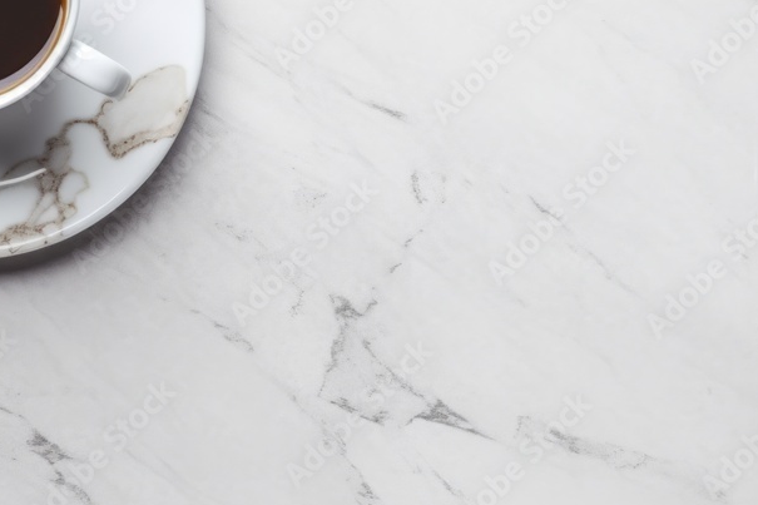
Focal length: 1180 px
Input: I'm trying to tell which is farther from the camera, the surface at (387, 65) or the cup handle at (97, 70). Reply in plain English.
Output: The surface at (387, 65), it's more distant.
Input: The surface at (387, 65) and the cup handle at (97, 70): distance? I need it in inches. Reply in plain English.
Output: Best guess: 5.0 inches.
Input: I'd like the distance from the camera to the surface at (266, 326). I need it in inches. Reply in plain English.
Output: Looks like 18.5 inches.
